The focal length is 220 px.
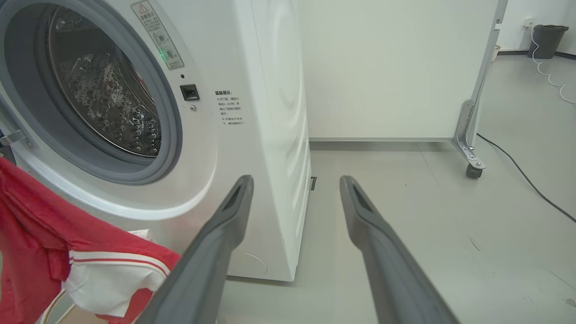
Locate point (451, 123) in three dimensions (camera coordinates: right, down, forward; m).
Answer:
(0.643, -0.205, 0.830)

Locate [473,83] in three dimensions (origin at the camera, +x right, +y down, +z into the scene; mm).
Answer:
(659, -327, 740)

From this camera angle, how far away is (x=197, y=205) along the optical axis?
403 millimetres

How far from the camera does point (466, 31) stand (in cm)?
65.8

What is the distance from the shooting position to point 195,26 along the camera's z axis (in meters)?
0.238

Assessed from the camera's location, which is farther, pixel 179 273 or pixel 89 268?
pixel 89 268

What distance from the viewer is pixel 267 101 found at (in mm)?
320

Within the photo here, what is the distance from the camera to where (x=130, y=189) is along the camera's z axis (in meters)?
0.443

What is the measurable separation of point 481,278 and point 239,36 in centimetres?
69.4

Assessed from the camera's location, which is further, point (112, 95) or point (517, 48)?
point (517, 48)

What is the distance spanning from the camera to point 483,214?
63.8 cm

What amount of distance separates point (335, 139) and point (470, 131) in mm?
522

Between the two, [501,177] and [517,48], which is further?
[517,48]

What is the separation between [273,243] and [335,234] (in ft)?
0.918

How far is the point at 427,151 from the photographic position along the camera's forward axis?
941mm

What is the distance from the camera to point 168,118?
32.7 centimetres

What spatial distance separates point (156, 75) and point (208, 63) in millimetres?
90

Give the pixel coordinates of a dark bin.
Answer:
[547,41]
